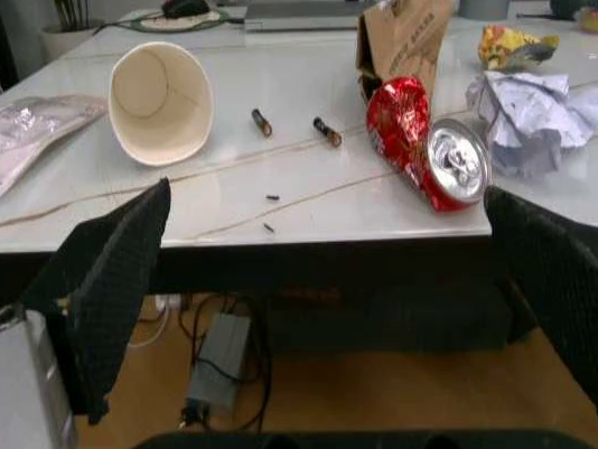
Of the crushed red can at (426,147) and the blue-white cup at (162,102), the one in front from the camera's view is the crushed red can.
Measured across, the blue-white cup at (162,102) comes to 4 inches.
